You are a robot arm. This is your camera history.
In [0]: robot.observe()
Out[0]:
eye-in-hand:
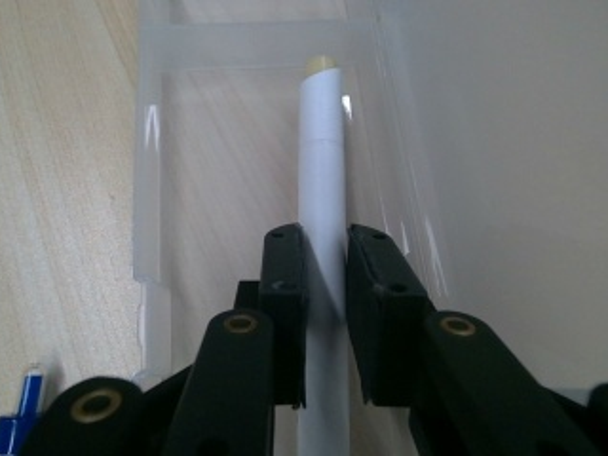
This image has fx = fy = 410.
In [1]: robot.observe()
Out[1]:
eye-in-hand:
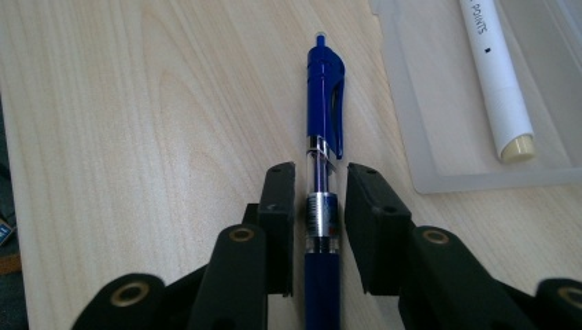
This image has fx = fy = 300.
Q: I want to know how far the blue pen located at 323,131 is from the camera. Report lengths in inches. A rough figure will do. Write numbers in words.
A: five inches
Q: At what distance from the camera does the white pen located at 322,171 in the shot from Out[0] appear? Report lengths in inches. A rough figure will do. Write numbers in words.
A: four inches
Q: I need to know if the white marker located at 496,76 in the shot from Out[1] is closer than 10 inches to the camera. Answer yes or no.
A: yes
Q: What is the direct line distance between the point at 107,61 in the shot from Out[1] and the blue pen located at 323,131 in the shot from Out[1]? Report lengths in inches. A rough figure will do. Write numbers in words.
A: four inches
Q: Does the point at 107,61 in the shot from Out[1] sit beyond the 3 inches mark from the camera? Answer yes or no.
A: yes
